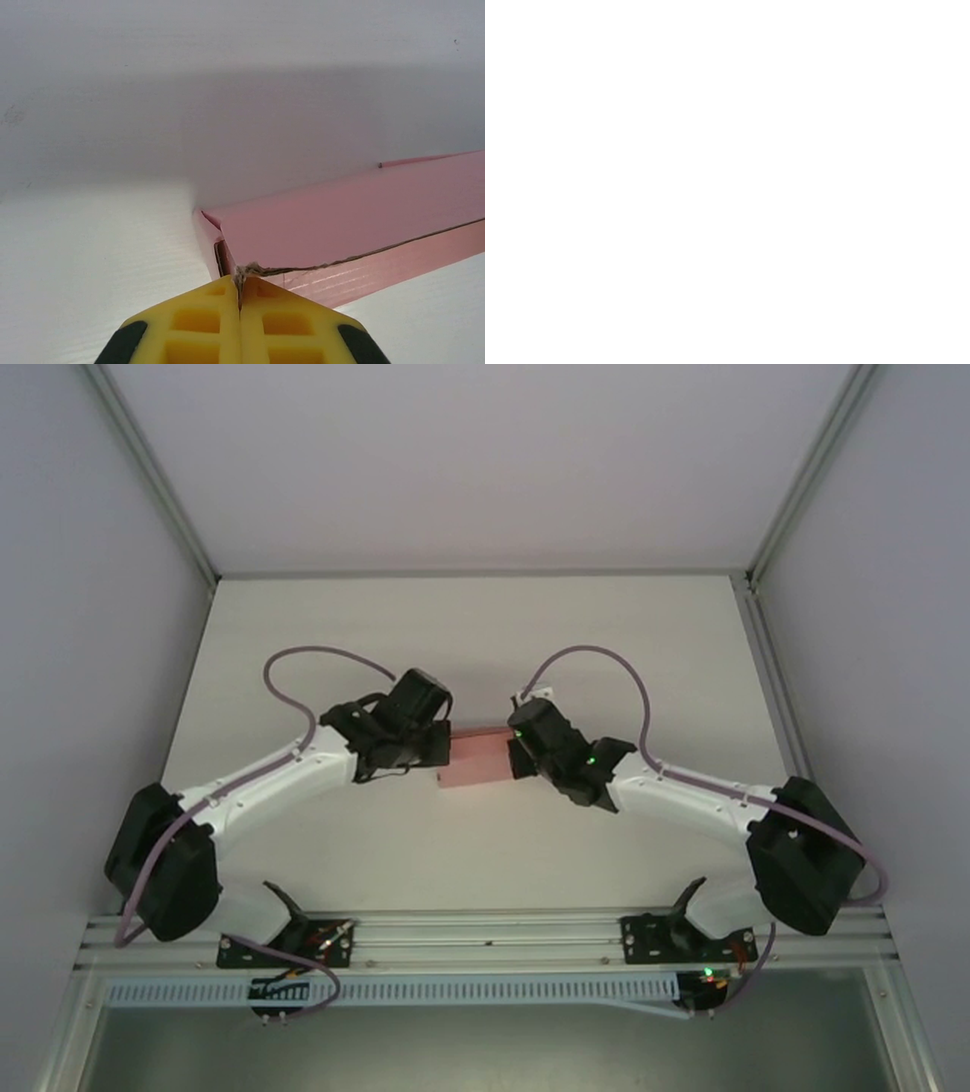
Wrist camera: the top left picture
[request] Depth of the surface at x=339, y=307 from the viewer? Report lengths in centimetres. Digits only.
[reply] 21.9
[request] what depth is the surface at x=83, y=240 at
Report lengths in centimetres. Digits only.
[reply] 18.4
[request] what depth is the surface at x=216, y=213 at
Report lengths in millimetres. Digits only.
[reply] 199
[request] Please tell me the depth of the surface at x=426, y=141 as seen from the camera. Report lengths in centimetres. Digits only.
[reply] 23.9
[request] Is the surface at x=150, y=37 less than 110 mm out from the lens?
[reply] No
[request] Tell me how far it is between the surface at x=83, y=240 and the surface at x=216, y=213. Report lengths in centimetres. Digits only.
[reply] 8.4
